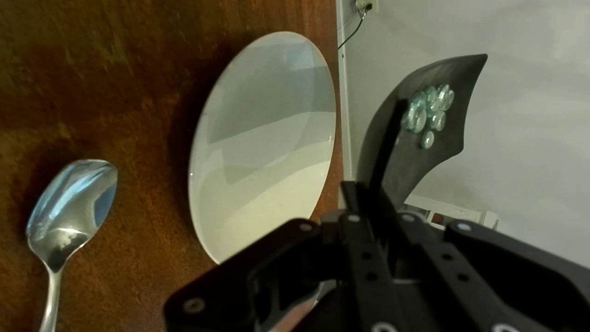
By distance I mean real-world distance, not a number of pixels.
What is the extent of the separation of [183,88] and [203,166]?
0.058 m

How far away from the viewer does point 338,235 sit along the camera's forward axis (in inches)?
4.70

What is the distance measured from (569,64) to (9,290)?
1807 millimetres

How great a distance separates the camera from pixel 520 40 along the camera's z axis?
1428 mm

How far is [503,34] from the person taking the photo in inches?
57.35

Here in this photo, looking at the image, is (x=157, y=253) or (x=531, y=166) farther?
(x=531, y=166)

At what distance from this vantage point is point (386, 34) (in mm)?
1809

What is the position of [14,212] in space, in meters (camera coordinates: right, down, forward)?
(-0.142, 0.024, 0.172)

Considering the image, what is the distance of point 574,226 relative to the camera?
1.817 meters

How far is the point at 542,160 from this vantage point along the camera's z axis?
1.686 m

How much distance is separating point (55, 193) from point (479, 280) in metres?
0.188

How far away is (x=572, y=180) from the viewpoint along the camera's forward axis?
1.661 m

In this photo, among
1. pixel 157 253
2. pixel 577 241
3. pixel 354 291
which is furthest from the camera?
pixel 577 241

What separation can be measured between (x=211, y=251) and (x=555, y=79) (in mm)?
1711

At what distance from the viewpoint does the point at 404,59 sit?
1.830 m

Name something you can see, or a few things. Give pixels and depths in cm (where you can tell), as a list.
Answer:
- bowl (266, 139): 33.2 cm
- black plate (411, 162)
- spoon (72, 208): 18.1 cm

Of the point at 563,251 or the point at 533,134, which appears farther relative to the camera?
the point at 563,251

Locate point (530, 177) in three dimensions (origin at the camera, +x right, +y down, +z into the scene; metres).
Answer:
(1.239, 0.061, 1.780)
